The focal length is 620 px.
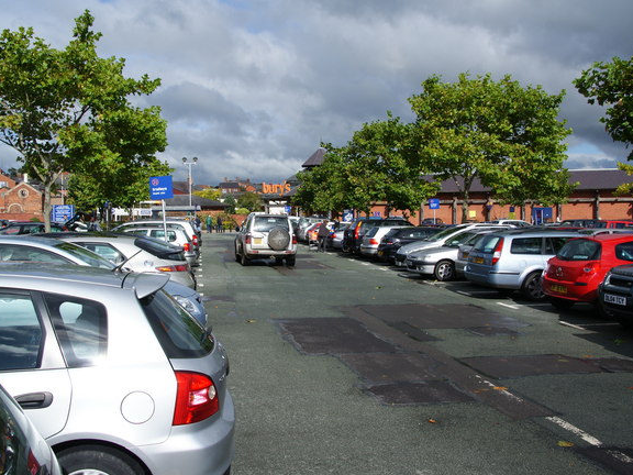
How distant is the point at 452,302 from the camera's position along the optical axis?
529 inches

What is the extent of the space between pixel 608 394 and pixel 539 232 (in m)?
8.74

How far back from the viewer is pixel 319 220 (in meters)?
42.7

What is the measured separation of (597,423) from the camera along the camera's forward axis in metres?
5.45

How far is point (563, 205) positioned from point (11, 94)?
5591 centimetres

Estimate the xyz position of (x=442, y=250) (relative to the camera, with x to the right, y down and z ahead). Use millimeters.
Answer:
(3777, 380, 18555)

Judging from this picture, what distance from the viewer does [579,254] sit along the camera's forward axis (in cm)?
1183

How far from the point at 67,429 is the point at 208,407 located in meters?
0.69

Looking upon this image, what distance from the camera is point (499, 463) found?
453cm

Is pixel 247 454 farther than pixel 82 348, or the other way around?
pixel 247 454

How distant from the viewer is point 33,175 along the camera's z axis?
21002 mm

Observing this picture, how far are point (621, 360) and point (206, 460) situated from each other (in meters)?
6.67

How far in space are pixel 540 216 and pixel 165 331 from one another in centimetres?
4598

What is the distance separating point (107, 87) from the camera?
64.4 ft

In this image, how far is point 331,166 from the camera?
50811mm

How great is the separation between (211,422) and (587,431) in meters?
3.53

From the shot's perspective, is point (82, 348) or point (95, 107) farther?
point (95, 107)

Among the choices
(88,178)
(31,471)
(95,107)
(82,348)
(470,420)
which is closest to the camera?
(31,471)

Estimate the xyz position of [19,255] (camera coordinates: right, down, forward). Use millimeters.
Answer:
(-3504, 214, 7196)

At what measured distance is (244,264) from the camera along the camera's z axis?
22566 millimetres

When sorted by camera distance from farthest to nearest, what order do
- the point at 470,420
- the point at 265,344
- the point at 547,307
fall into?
the point at 547,307 > the point at 265,344 > the point at 470,420

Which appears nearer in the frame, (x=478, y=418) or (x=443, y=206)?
(x=478, y=418)

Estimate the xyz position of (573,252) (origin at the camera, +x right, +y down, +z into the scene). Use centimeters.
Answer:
(497, 29, 1203)
